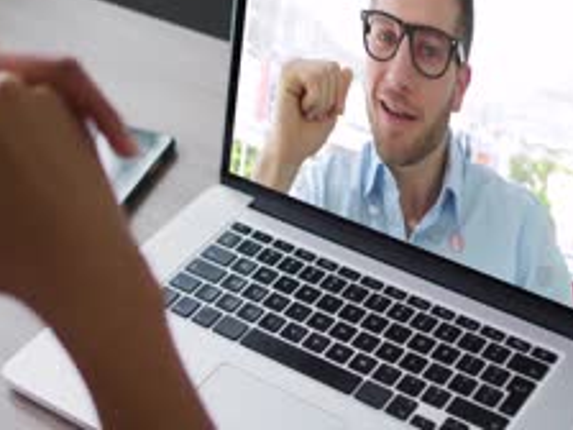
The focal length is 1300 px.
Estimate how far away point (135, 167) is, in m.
1.091
